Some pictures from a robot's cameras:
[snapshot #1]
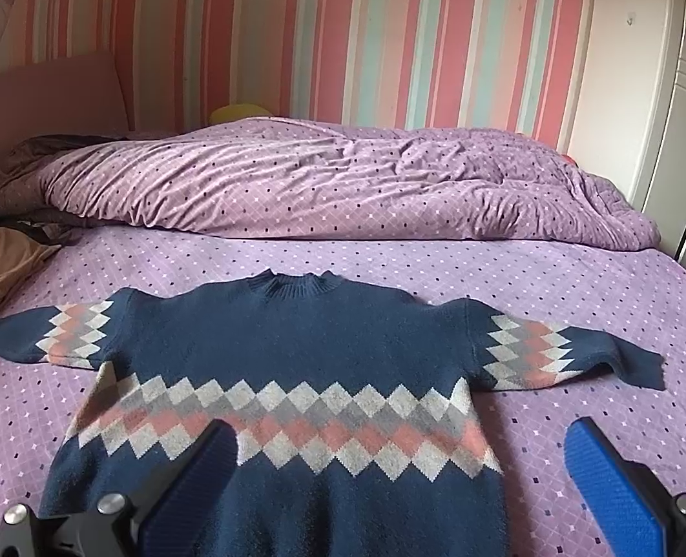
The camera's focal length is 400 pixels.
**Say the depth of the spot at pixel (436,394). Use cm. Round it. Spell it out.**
Fifty-two centimetres

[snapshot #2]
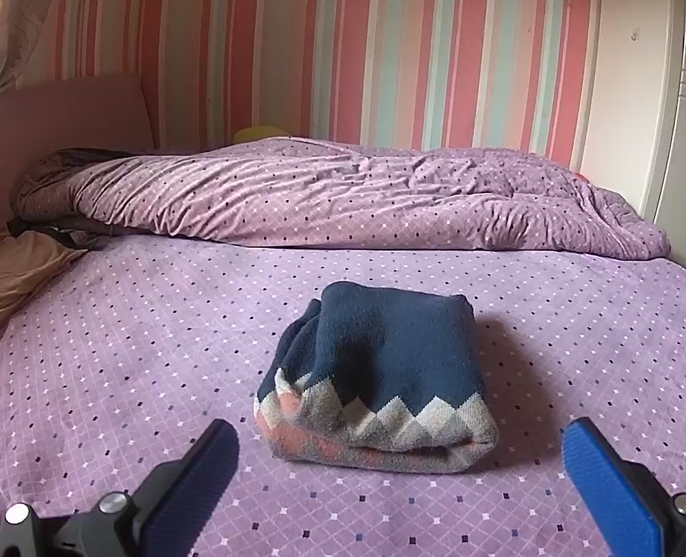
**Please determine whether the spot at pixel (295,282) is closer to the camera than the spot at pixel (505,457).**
No

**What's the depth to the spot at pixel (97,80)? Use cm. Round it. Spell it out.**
One hundred forty-one centimetres

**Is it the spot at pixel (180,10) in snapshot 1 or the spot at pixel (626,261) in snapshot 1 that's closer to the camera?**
The spot at pixel (626,261) in snapshot 1

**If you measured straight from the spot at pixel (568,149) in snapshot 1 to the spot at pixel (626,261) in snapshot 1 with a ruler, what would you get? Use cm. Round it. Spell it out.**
One hundred eight centimetres

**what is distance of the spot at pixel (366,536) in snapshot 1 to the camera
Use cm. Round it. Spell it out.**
Thirty-four centimetres

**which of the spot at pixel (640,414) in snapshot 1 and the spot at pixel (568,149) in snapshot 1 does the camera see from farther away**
The spot at pixel (568,149) in snapshot 1

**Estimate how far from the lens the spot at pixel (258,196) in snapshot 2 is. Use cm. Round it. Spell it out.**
One hundred centimetres

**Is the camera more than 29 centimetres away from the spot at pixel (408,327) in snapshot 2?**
Yes

